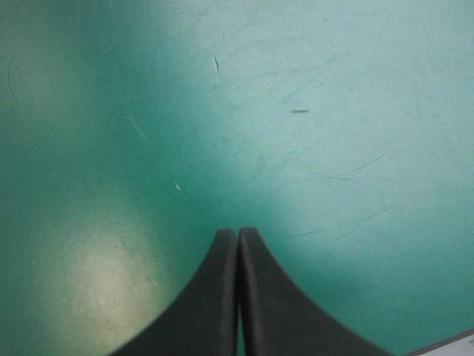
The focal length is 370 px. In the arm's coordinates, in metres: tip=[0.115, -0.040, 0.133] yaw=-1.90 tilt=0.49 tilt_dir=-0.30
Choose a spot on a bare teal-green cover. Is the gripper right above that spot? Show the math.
Bare teal-green cover: at (334, 111)
Going straight down, the gripper lands at: (239, 238)
Gap right in the picture ≈ 0.051 m
Gap up in the picture ≈ 0.062 m
Picture right, in the arm's axes = (cos(yaw), sin(yaw)) = (cos(-1.90), sin(-1.90)) = (-0.323, -0.946)
Picture up, in the arm's axes = (-sin(yaw), cos(yaw)) = (0.946, -0.323)
Move = gap right × picture right + gap up × picture up = 0.051 × (-0.323, -0.946) + 0.062 × (0.946, -0.323) = (0.042, -0.068) m
Goal = tip + move = (0.115, -0.040) + (0.042, -0.068) = (0.157, -0.108) m
Length of the move = √(0.042² + (-0.068)²) = 0.080 m
Lined up (within 0.02 m)? 0.080 ≥ 0.02, so no
